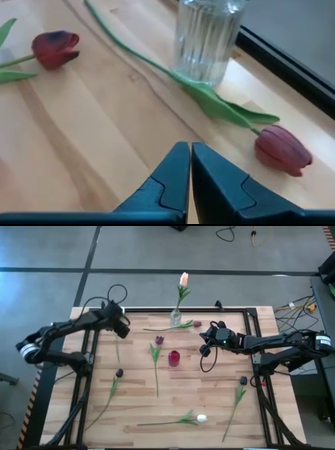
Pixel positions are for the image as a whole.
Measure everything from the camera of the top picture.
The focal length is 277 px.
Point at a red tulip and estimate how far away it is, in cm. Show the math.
Pixel: (283, 147)
Edge pixels: (271, 167), (293, 136)
Apparent span = √((293 - 271)² + (167 - 136)²) = 38 px
True span ≈ 3.1 cm
Depth = focal length · true span / apparent span = 277 · 3.1 / 38 = 22.6 cm
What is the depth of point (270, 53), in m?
0.31
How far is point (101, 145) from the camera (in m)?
0.24
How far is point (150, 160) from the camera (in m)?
0.23
